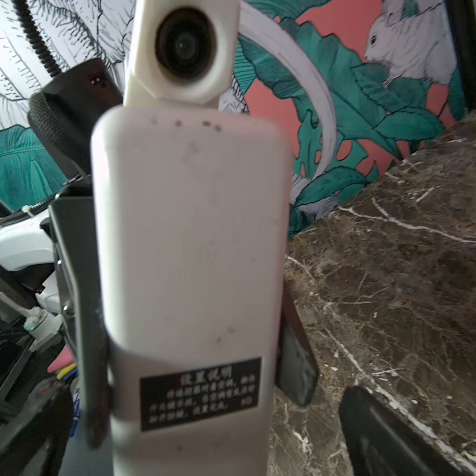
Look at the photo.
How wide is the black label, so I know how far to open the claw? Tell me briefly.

The real-world width of the black label is close to 1.6 centimeters.

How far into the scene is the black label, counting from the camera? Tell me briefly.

In camera coordinates, the black label has a depth of 8.2 centimeters.

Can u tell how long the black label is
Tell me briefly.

The estimate for the length of the black label is 3.7 centimeters.

